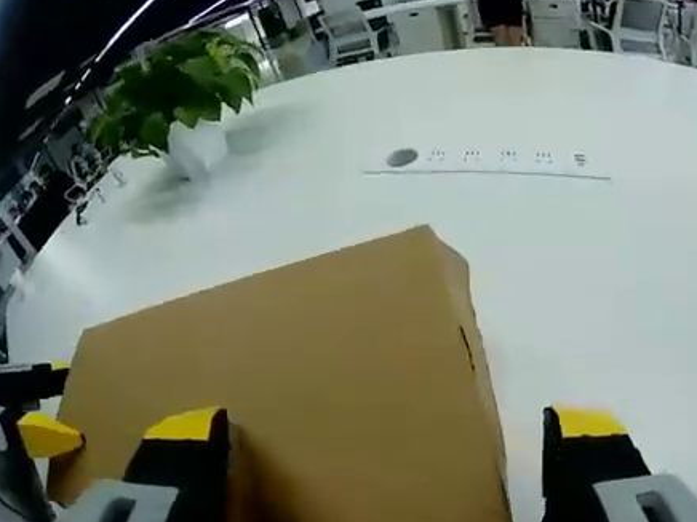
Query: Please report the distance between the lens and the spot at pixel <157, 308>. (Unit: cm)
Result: Approximately 18.7 centimetres.
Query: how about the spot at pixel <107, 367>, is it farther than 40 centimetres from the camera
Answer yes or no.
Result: No
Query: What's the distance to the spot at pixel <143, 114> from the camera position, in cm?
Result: The depth is 47.6 centimetres.
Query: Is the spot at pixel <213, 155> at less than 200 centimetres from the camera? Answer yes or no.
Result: Yes
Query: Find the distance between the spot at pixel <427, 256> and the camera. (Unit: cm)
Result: 15.3 centimetres.
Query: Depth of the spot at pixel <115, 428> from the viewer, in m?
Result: That's 0.133 metres.
